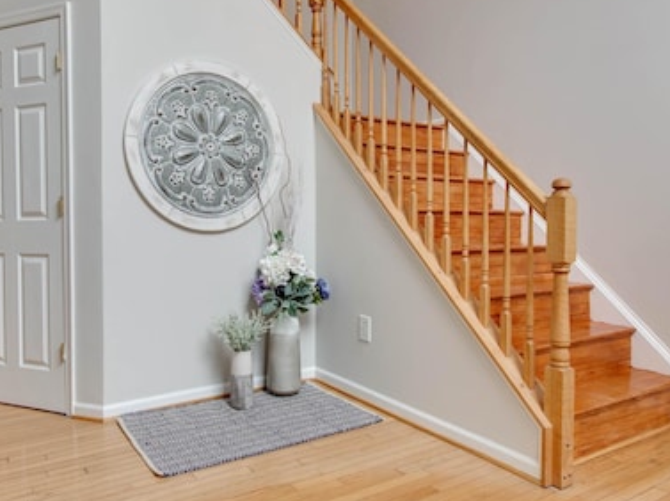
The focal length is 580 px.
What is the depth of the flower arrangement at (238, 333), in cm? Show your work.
Opposite edges: (215, 330), (267, 330)
True size ~ 27.5 cm
Size in the image = 267 - 215 = 52 px
Depth = focal length * true size / size in the image = 580 * 27.5 / 52 = 306.7 cm
